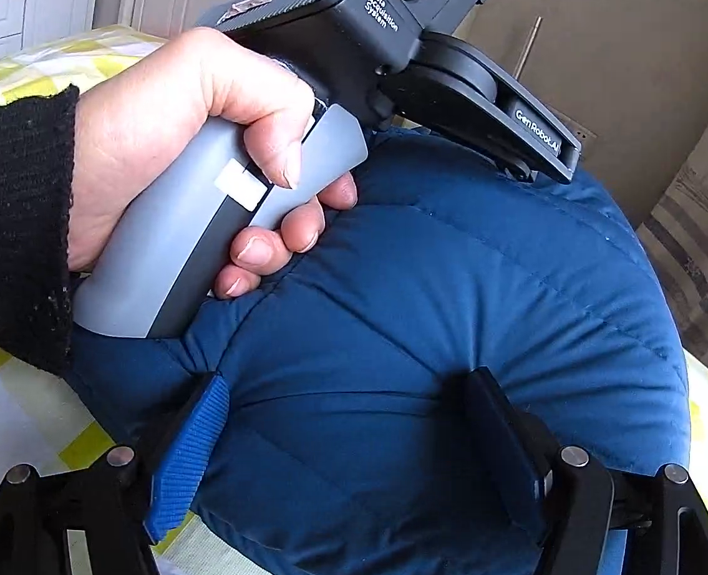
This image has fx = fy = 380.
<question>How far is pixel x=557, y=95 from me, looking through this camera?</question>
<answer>That's 86.7 cm.</answer>
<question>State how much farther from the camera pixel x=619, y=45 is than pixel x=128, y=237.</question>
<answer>Around 60.3 cm, I think.</answer>
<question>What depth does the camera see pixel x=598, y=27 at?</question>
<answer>70.1 cm from the camera.</answer>
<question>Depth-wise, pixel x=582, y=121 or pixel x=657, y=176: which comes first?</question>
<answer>That's pixel x=657, y=176.</answer>
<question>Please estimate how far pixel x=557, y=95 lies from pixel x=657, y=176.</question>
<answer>Around 38.0 cm, point to point.</answer>
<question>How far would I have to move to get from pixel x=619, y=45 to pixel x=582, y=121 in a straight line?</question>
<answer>26.7 cm</answer>
